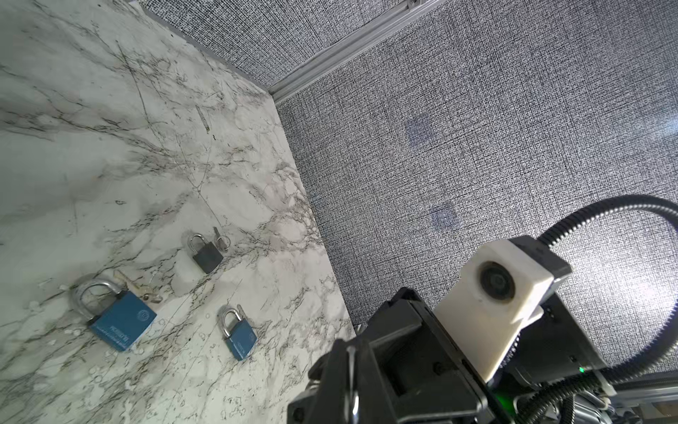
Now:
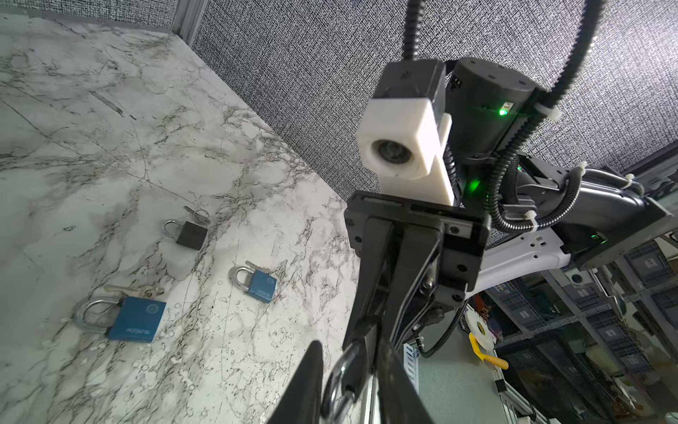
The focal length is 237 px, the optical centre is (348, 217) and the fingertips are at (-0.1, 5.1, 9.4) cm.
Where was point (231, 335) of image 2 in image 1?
[190, 382]
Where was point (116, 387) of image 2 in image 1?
[60, 390]
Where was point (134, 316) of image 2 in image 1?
[124, 316]
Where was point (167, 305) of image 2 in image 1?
[155, 318]
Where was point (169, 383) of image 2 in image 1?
[109, 411]
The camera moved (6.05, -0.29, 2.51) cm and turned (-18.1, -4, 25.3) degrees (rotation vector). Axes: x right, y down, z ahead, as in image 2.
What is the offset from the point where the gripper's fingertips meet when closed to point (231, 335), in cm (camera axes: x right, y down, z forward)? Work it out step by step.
Same point in image 1: (190, 382)
Lens distortion: small, but non-square pixels can throw off triangulation
Estimated depth ≈ 29.2 cm
Right of the camera ≈ -14.6 cm
Down from the camera ≈ 13.7 cm
From the fingertips = (right, down, depth) - fingertips = (-14.6, 13.7, 29.2) - (-0.1, 5.1, 9.4) = (-14.5, 8.6, 19.8) cm
Would closing now pinch that exact spot? no
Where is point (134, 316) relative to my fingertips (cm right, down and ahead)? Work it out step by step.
Same point in image 1: (124, 316)
Lens distortion: small
Without the rotation = (124, 316) rotated by (18.1, 4, -25.3) degrees = (214, 302)
Shift in x = 214 - 134 = 80 px
Pixels from centre = 214 - 348 = -134 px
Depth = (focal length * move right - pixels from centre * move ahead) / shift = (237 * 6.05 - (-134) * 2.51) / 80 = (1433.85 - (-336.34)) / 80 = 1770.19 / 80 = 22.1 cm
Right of the camera ≈ -20.1 cm
Down from the camera ≈ 8.7 cm
From the fingertips = (right, down, depth) - fingertips = (-20.1, 8.7, 22.1) - (-0.1, 5.1, 9.4) = (-20.0, 3.6, 12.7) cm
Would closing now pinch that exact spot? no
